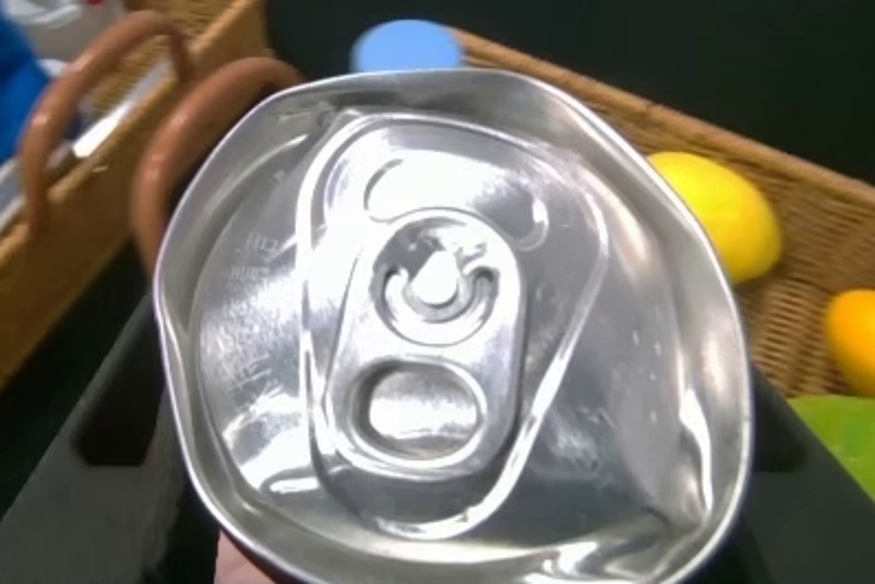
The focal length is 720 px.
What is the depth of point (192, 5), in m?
0.458
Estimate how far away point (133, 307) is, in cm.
37.4
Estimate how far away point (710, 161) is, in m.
0.338
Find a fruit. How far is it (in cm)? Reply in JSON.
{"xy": [724, 199], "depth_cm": 32.4}
